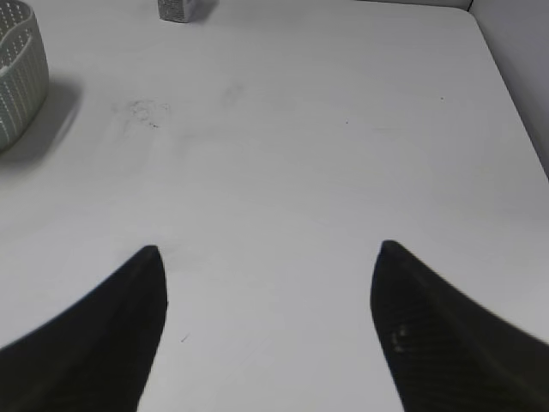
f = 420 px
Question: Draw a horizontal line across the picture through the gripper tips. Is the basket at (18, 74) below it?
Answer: No.

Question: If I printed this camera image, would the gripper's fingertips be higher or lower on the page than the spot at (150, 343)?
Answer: The gripper's fingertips are higher in the camera image.

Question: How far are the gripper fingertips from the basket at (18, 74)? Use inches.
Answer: The separation between the fingertips and the basket at (18, 74) measures 14.5 inches.

